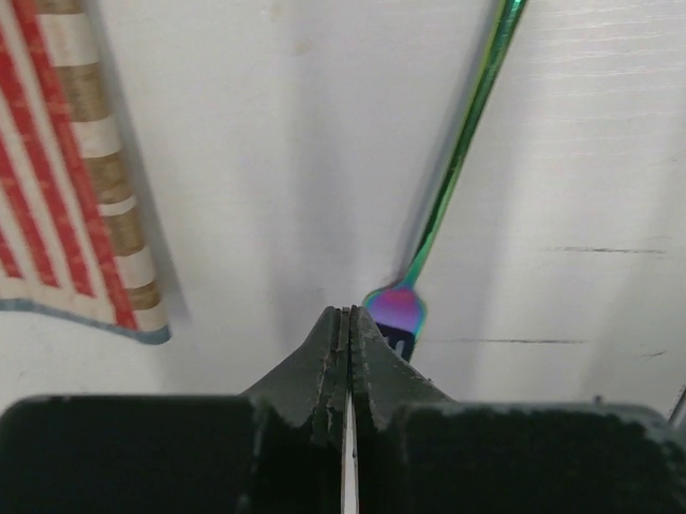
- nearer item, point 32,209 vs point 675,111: Point 675,111
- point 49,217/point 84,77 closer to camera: Point 84,77
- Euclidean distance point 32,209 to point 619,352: 21.4 cm
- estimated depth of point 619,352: 17.1 cm
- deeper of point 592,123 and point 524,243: Point 524,243
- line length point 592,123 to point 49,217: 16.9 cm
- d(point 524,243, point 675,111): 5.4 cm
